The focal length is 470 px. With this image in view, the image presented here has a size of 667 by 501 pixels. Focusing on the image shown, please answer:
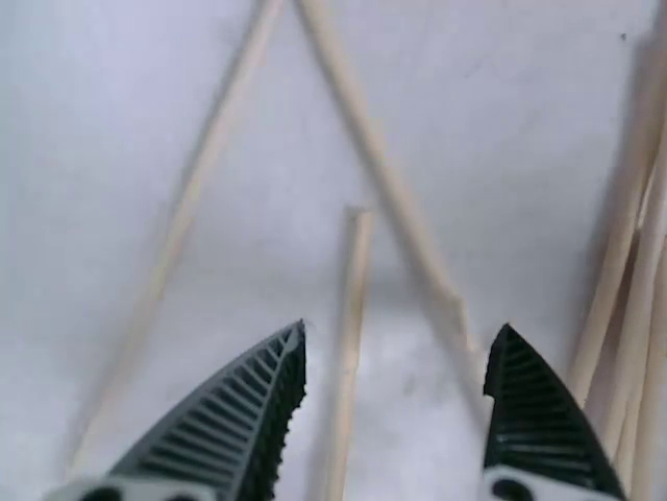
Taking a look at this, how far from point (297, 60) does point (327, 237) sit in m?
0.047

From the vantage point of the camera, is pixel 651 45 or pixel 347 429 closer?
pixel 651 45

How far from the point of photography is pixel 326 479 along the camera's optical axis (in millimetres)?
164

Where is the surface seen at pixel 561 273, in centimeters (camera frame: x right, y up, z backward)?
(6.9, -0.8, -13.7)

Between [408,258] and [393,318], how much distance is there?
2.0cm

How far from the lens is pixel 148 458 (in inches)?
3.38

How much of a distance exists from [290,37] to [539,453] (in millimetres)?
104

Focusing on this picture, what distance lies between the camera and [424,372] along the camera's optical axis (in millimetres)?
148

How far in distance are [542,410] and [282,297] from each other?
75 mm

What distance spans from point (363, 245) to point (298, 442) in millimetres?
72

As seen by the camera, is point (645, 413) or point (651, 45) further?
point (645, 413)

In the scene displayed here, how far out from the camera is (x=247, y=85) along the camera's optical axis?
12.0 cm

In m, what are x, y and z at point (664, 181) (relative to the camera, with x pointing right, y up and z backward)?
(0.089, 0.017, -0.123)

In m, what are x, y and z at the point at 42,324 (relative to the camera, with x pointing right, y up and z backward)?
(-0.085, -0.024, -0.145)

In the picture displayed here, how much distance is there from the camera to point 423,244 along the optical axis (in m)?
0.134

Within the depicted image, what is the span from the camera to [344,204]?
13.1 centimetres

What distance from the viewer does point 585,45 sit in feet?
0.384

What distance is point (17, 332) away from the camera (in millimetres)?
146

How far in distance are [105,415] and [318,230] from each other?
96mm

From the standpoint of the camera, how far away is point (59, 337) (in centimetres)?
14.7

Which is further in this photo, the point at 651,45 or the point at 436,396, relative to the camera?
the point at 436,396
